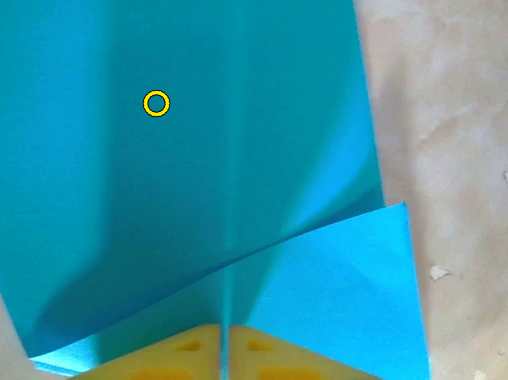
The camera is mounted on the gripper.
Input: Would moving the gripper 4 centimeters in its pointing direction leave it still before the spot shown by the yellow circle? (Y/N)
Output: N
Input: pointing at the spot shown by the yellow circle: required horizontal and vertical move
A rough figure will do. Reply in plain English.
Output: 1 centimeter left and 5 centimeters up to line up with the spot shown by the yellow circle.
